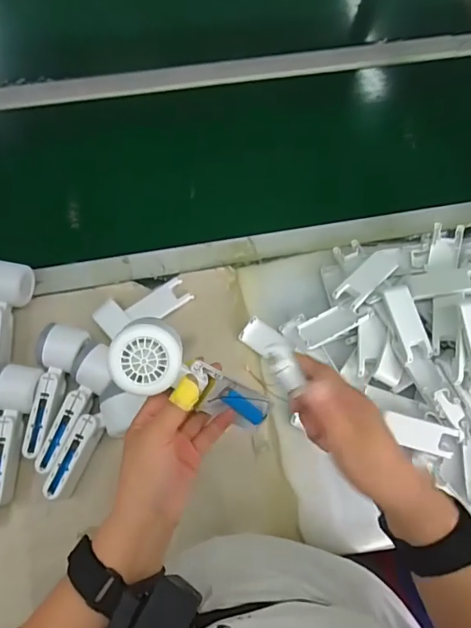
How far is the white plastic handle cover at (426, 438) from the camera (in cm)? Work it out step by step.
Endpoints: (384, 417), (458, 437)
Actual size ≈ 9.8 cm
Size in the image = √((458 - 384)² + (437 - 417)²) = 77 px
Focal length ≈ 470 px
Depth = focal length × actual size / size in the image = 470 × 9.8 / 77 = 59.8 cm
